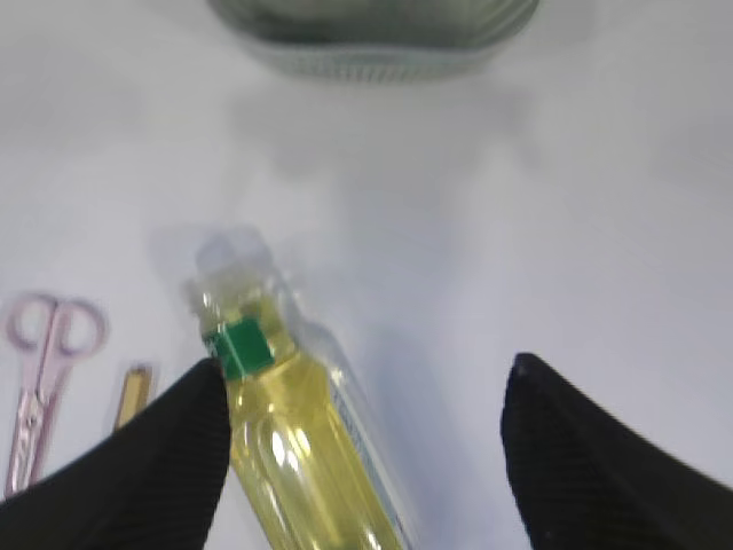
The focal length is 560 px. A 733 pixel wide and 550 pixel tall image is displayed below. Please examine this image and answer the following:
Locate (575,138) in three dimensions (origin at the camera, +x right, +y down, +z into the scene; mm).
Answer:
(121, -67, 331)

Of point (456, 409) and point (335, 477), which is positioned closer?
point (335, 477)

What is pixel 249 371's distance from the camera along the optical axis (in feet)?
0.894

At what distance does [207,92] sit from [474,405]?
0.237 metres

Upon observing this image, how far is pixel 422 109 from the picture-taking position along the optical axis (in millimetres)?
327

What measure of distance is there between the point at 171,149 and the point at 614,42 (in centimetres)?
26.4

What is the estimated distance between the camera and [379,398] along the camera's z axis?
327 mm

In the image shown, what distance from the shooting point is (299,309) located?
12.74 inches

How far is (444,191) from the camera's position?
328mm

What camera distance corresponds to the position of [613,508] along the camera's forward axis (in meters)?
0.073

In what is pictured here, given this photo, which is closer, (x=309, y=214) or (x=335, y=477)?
(x=335, y=477)

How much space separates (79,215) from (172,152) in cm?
6.2

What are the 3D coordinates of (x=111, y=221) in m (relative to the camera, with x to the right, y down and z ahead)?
(-0.145, -0.018, 0.318)

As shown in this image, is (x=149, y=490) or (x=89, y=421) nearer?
(x=149, y=490)

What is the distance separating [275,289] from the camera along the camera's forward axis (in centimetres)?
32.3

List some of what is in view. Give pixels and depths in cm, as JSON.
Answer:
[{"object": "bottle", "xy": [292, 435], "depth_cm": 27.3}]

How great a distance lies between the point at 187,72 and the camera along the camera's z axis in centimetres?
32.0

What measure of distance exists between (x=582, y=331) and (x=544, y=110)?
13.2 cm
